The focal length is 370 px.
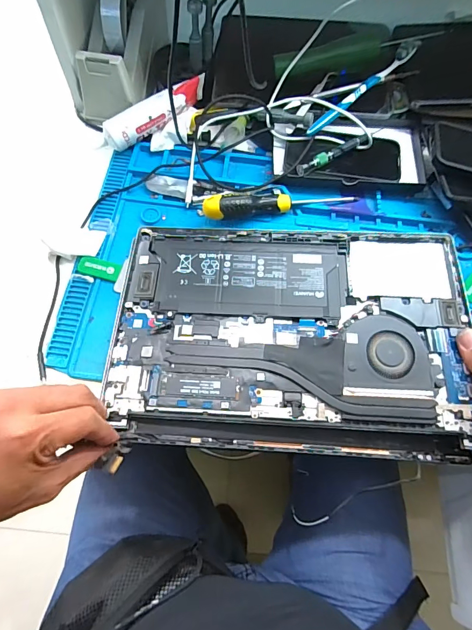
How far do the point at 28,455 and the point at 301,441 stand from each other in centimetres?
22.8

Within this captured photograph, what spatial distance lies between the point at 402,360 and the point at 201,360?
0.635 feet

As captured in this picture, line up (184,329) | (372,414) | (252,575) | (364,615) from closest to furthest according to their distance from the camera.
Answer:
(372,414) → (184,329) → (364,615) → (252,575)

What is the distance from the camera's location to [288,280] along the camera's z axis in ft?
1.307

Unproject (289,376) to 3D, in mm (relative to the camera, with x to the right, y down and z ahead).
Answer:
(51, 58, 355)

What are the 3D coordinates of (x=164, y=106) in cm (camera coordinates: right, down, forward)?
(-9.2, -26.8, 48.1)

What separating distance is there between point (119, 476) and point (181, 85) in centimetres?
53.5

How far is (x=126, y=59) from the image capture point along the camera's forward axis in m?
0.482

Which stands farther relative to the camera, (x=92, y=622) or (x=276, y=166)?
(x=276, y=166)

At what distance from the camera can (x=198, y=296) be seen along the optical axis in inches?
15.55

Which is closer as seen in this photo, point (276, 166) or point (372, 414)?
point (372, 414)

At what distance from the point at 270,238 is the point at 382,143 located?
0.238 metres

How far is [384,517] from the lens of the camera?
0.470 metres

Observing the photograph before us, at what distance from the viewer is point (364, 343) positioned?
36.7cm

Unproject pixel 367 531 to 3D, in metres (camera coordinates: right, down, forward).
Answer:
(0.161, 0.264, 0.457)

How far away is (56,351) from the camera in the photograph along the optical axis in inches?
15.13

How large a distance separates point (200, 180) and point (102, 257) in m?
0.163

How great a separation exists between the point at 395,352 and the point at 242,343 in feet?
0.488

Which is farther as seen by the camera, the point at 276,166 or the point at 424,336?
the point at 276,166

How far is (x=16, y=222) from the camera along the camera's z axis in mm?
1779

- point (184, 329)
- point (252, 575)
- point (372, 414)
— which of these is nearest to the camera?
point (372, 414)

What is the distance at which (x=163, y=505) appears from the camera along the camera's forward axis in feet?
1.763

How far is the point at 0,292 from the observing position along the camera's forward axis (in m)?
1.717
